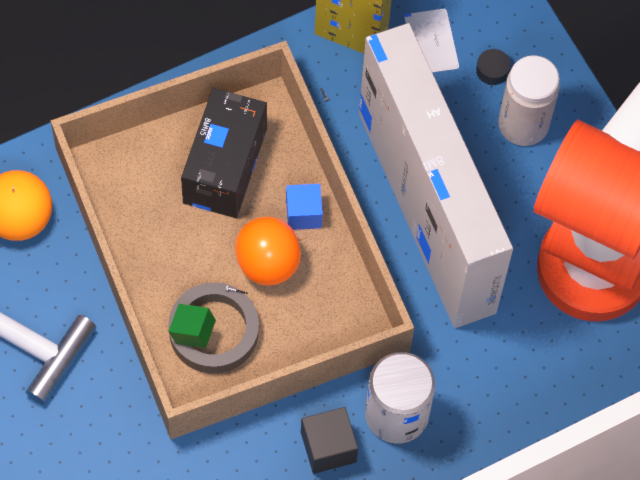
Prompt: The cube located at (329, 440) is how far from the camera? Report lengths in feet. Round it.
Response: 8 feet

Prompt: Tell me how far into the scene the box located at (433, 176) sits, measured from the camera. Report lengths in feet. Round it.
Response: 8 feet

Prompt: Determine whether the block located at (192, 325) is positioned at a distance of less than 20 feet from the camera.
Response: Yes

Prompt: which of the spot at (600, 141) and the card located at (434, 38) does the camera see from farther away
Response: The card located at (434, 38)

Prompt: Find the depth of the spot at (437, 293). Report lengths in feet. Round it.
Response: 9 feet

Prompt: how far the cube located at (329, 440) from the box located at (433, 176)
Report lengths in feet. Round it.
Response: 1 foot

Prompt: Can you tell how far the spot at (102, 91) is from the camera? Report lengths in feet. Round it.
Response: 12 feet

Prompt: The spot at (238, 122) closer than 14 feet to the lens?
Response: Yes

